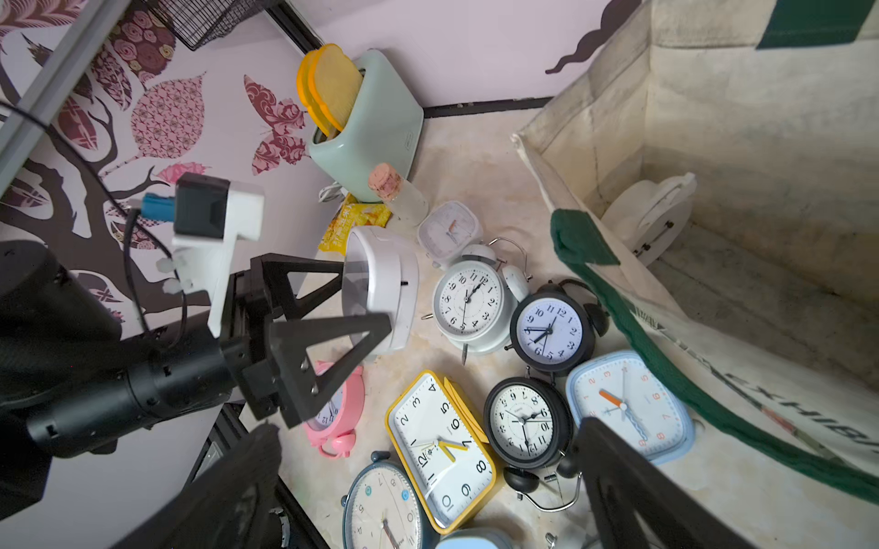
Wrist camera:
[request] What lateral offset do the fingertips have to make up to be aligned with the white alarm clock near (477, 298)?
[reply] 6.2 cm to the right
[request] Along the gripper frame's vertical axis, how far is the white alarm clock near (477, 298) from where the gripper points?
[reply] 13.2 cm down
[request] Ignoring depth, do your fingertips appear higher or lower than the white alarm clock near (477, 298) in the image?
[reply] lower
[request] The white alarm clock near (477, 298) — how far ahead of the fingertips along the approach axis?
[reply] about 28.4 cm
